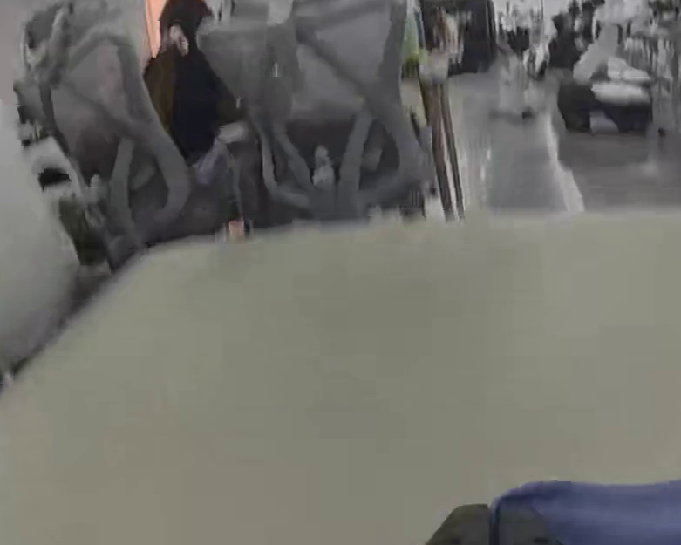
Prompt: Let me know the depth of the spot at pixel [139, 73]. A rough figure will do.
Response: Approximately 120 centimetres.

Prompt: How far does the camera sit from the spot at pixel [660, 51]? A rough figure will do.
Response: The spot at pixel [660, 51] sits about 305 centimetres away.

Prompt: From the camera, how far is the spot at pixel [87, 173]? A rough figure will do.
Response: 138 centimetres.

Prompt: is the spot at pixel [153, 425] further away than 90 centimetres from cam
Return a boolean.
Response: False

